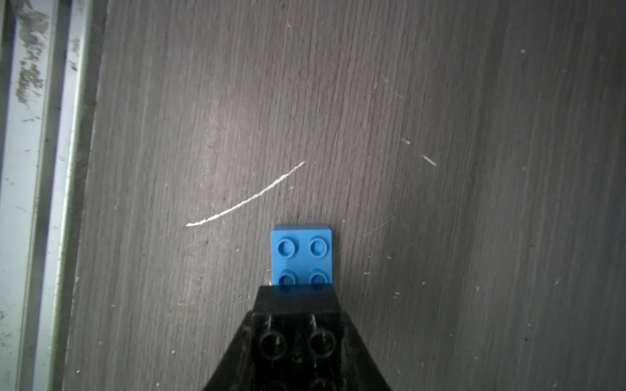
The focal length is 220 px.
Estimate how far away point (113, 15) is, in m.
0.129
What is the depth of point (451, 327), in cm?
13.5
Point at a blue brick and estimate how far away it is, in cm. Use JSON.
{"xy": [301, 242], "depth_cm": 11.3}
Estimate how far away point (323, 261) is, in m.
0.113
